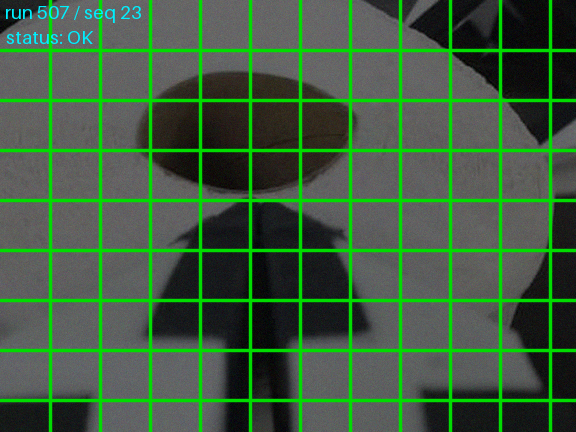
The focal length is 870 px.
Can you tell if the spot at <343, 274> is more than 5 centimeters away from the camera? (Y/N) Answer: Y
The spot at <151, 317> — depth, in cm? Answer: 8 centimeters
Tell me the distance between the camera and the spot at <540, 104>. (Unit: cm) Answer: 63 centimeters
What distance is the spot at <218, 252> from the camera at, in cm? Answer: 9 centimeters
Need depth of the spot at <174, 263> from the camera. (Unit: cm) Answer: 9 centimeters
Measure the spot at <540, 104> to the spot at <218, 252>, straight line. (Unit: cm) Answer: 58 centimeters
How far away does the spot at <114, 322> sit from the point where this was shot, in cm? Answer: 7 centimeters
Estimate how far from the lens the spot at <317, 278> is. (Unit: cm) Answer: 8 centimeters
